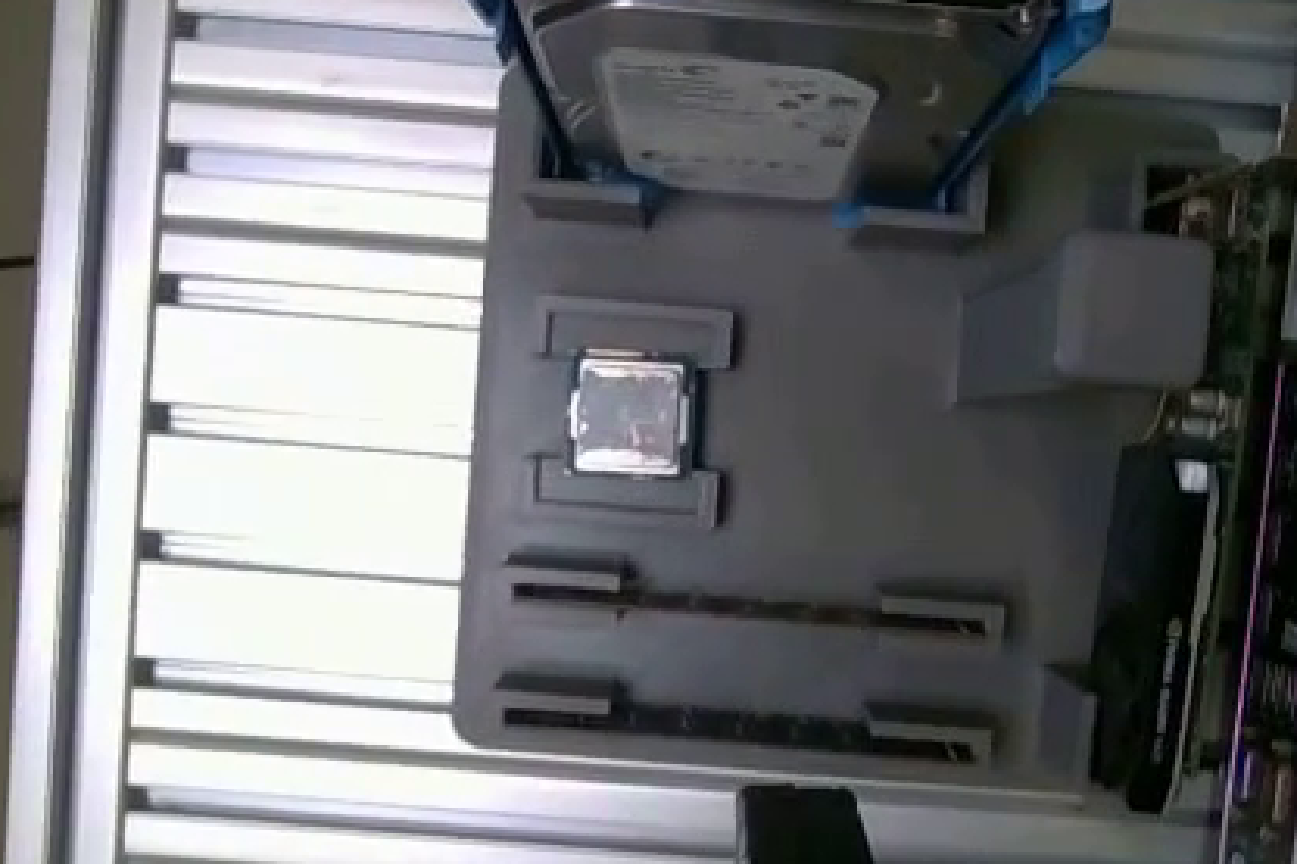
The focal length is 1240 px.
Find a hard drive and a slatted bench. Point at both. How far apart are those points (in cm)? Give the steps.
Hard drive: at (759, 85), depth ≈ 25.9 cm
Slatted bench: at (300, 447), depth ≈ 37.4 cm
Offset across the image ≈ 15.3 cm
Depth offset = 37.4 - 25.9 = 11.5 cm
Distance = √(offset across the image² + depth offset²) = √(15.3² + 11.5²) = 19.1 cm
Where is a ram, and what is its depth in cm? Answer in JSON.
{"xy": [765, 606], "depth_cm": 36.6}
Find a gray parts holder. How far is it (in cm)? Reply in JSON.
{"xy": [815, 481], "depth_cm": 36.7}
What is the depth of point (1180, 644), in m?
0.30
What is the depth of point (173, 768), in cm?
37.9
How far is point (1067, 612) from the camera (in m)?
0.37
